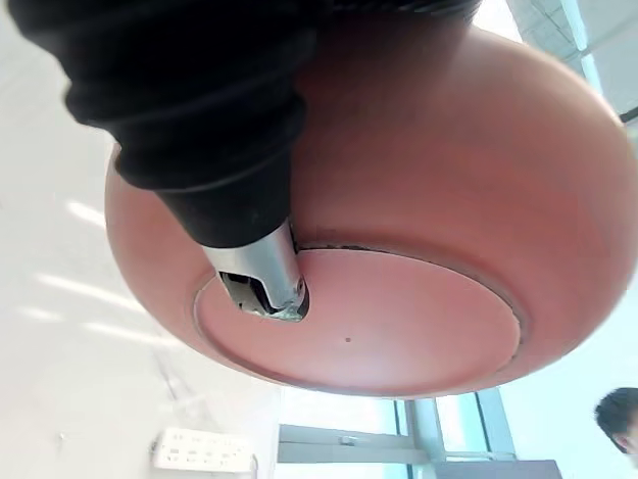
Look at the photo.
Question: I need to know which is nearer the camera, pixel (498, 341) or pixel (309, 356).
(1) pixel (498, 341) (2) pixel (309, 356)
Answer: 1

Question: What's nearer the camera in this picture, pixel (623, 197) or pixel (384, 349)?
(1) pixel (384, 349) (2) pixel (623, 197)
Answer: 2

Question: Pixel (329, 31) — depth?
(1) 4 cm (2) 7 cm (3) 1 cm (4) 2 cm
Answer: 2

Question: How far away from the viewer does pixel (363, 82) sit?
(1) 2 cm (2) 3 cm (3) 7 cm (4) 1 cm
Answer: 3

Question: Please estimate how far pixel (384, 349) lies from pixel (363, 82).
(1) 5 cm (2) 3 cm (3) 21 cm (4) 11 cm
Answer: 4

